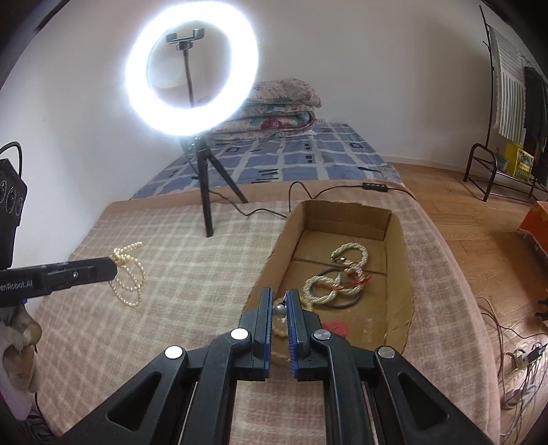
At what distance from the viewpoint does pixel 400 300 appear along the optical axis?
21.5 centimetres

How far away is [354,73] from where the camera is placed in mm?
1078

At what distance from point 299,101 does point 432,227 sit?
856mm

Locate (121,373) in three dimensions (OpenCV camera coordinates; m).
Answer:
(-0.224, 0.198, 0.196)

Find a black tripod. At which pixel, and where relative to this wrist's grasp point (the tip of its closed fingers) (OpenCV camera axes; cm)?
[205, 191], offset (-14.4, -13.1, 27.8)

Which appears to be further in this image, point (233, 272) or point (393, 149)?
point (393, 149)

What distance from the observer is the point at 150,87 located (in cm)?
27.9

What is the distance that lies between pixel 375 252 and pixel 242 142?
94.1 centimetres

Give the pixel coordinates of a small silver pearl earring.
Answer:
[279, 309]

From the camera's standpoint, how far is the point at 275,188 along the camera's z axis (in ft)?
1.769

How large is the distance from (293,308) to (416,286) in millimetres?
266

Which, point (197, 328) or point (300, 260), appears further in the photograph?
point (300, 260)

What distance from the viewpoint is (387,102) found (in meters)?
1.173

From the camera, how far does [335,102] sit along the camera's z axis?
1260mm

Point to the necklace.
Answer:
(128,277)

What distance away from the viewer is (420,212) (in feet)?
1.300

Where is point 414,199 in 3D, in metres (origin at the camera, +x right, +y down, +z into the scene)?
(0.373, -0.103, 0.473)

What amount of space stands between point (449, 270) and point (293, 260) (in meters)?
0.271

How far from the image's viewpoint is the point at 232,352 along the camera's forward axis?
0.224ft

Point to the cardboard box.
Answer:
[270, 259]

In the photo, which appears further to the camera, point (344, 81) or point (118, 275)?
point (344, 81)
